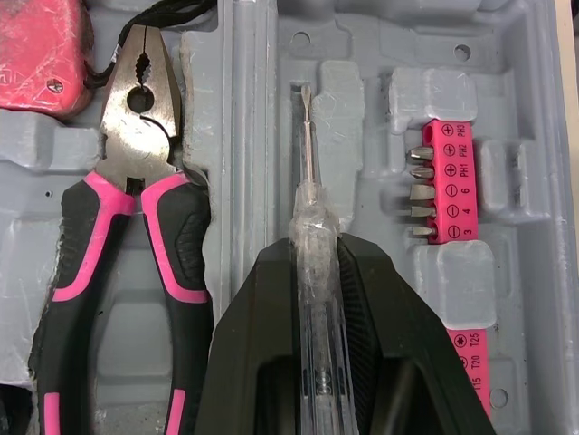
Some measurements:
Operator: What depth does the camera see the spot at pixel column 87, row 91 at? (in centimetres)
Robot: Roughly 12.2 cm from the viewpoint.
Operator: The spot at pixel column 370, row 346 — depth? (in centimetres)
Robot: 6.3 cm, roughly.
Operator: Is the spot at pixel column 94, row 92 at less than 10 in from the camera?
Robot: Yes.
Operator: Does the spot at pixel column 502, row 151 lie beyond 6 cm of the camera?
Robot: Yes.
